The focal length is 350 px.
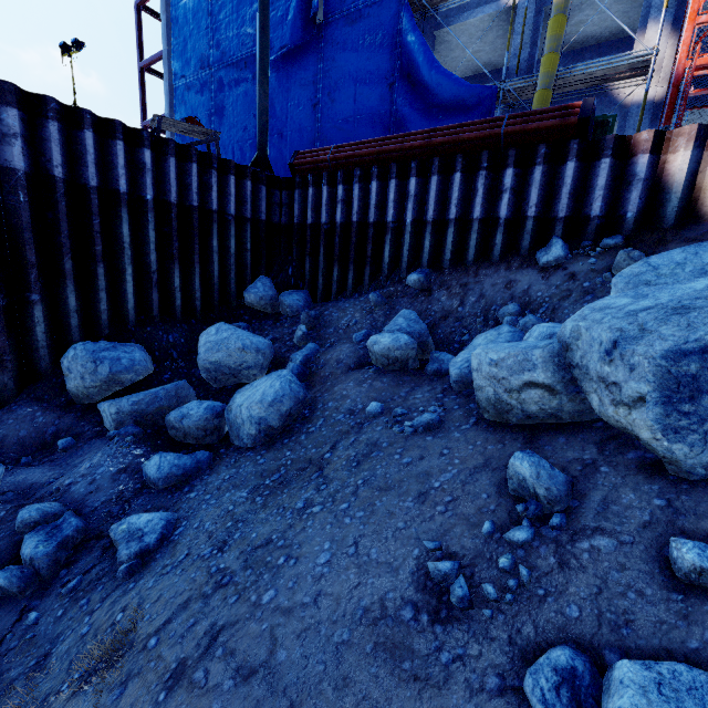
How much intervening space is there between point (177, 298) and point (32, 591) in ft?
19.4

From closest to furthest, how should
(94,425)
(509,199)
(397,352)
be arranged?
(397,352) < (94,425) < (509,199)

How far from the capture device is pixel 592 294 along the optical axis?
17.4 feet

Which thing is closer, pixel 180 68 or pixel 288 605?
pixel 288 605

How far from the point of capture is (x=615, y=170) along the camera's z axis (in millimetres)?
5863

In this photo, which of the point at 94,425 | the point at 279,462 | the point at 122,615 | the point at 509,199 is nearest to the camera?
the point at 122,615

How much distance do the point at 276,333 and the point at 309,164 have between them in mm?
4803

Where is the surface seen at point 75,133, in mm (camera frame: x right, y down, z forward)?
(-4888, -3877, 6219)

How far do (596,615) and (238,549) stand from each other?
102 inches

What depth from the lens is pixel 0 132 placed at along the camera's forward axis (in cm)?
548

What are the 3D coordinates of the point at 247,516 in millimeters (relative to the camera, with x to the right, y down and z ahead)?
(-1058, 1607, 3510)

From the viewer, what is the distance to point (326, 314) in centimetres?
844

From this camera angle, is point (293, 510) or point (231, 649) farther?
point (293, 510)

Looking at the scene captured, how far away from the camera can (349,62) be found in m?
14.9

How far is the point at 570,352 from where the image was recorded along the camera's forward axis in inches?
103

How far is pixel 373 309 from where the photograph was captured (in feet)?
25.2

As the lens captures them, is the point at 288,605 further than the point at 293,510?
No

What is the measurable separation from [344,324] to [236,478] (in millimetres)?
4261

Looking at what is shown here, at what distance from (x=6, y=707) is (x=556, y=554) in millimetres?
4103

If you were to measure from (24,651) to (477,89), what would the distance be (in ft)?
53.3

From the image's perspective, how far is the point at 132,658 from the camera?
249 cm

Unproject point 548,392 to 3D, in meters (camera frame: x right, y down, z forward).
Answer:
(1.53, 0.30, 2.80)

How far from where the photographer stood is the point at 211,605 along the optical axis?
8.52ft
